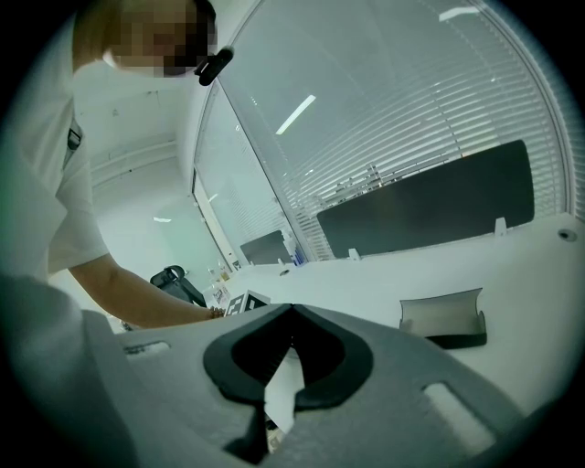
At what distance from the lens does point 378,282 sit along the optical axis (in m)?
0.37

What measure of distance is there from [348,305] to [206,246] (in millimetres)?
2461

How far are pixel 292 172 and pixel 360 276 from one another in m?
0.53

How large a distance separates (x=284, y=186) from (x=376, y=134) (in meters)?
0.46

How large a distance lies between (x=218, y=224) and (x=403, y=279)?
5.878 feet

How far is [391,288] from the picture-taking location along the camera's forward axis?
1.055 feet

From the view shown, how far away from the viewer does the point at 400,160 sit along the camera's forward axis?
33.1 centimetres

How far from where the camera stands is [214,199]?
1.39m

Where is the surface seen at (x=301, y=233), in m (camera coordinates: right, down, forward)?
(0.038, -0.001, 0.738)

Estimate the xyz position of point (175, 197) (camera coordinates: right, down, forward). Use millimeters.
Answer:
(-2089, -631, 1948)

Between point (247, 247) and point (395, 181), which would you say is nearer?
point (395, 181)

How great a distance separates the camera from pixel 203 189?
1.53 m

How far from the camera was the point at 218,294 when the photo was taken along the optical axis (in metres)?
0.60

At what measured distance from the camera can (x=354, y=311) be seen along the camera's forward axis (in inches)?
12.82

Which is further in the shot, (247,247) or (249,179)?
(247,247)

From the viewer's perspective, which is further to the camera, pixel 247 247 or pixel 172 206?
pixel 172 206

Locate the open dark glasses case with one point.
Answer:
[443,319]

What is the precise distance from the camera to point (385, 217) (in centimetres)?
41.1
